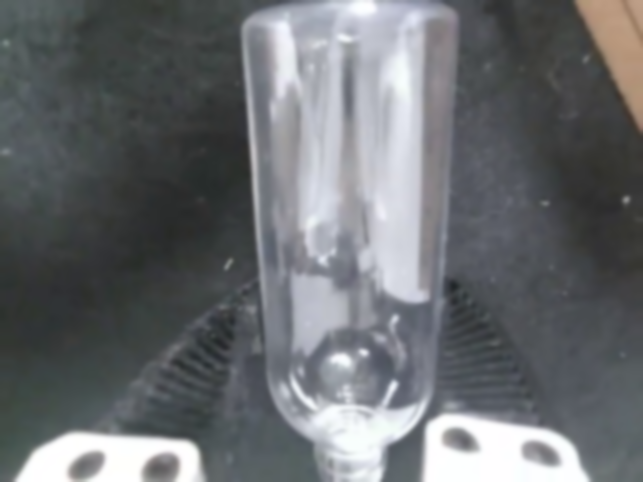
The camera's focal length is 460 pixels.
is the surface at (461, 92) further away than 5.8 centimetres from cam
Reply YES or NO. YES.
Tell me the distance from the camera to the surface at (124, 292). 13.0 centimetres.
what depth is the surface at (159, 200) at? 12.2 centimetres.
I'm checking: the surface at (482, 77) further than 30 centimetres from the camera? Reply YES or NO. NO.
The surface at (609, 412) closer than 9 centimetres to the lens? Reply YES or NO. NO.
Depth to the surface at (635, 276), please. 13.1 centimetres.
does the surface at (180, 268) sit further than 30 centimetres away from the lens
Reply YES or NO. NO.
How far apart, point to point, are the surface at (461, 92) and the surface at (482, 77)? 0.6 centimetres.
